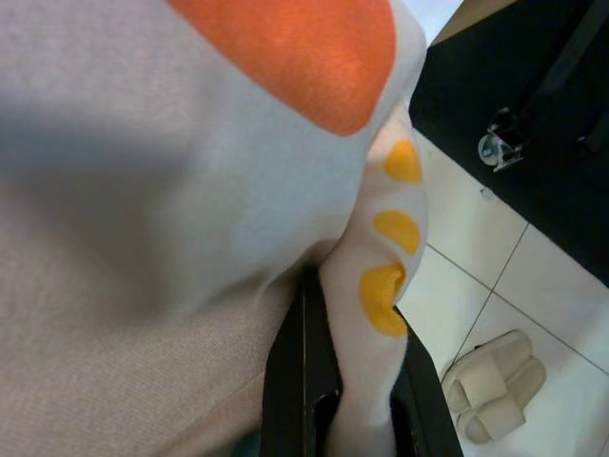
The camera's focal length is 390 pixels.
**How far away does pixel 38,404 sit from the point where this was shot?**
2.5 inches

**please estimate depth for pixel 233,279**
2.9 inches

**Give the 3D distance separating pixel 233,279 and pixel 59,339.**
1.2 inches

